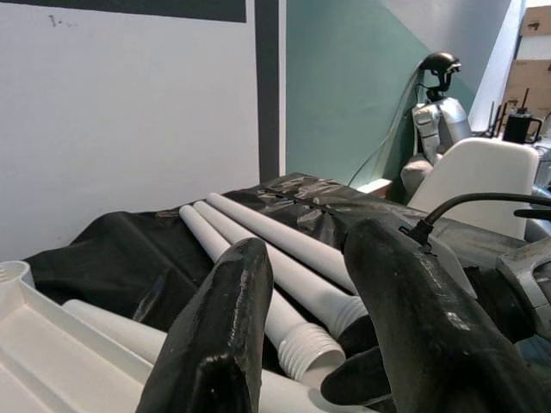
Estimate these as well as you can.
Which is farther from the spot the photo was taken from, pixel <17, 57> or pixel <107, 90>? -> That's pixel <107, 90>.
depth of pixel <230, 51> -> That's 633 mm.
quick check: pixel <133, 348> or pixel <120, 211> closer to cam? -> It looks like pixel <133, 348> is nearer.
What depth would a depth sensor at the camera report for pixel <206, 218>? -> I'd estimate 522 mm.
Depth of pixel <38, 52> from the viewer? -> About 427 mm from the camera.
